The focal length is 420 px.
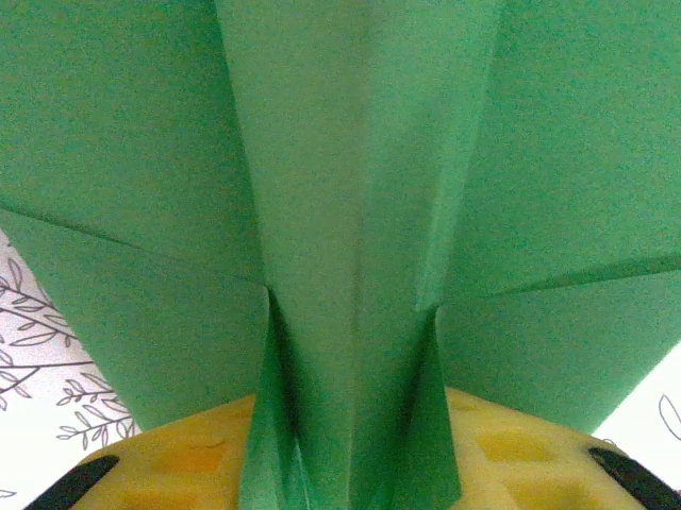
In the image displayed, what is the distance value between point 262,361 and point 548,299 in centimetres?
5.6

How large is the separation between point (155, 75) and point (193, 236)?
0.03 m

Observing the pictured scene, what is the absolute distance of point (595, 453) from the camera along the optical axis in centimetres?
6.1

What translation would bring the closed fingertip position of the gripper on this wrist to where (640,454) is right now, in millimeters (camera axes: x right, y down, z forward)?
(70, 14, 5)

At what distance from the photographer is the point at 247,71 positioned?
0.227 feet

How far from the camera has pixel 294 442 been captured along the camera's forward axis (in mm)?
90

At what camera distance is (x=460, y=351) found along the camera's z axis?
8.0 centimetres

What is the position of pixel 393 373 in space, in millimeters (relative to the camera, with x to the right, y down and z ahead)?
(9, 23, 80)

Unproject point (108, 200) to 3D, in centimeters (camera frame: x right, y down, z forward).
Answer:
(-4.6, -1.1, 8.0)

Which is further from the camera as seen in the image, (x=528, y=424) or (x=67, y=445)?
(x=67, y=445)

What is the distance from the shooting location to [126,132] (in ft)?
0.25

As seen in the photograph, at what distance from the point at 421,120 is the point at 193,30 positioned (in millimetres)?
44

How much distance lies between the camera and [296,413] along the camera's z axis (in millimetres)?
89

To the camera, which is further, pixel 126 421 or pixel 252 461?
pixel 126 421

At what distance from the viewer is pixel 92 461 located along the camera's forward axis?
63mm

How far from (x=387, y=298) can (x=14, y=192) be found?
7.5 centimetres

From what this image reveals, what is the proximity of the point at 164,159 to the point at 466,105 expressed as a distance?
0.184ft

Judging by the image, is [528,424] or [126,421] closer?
[528,424]

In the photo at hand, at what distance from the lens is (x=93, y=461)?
6.3 centimetres

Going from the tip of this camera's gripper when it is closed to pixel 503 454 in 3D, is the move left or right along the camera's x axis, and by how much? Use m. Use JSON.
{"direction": "right", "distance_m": 0.025}

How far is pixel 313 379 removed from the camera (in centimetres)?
8.1

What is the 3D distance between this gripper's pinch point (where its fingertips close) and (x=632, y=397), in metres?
0.07

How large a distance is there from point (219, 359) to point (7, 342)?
0.159 ft

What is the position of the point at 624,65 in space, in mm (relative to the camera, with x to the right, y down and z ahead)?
(51, -35, 75)
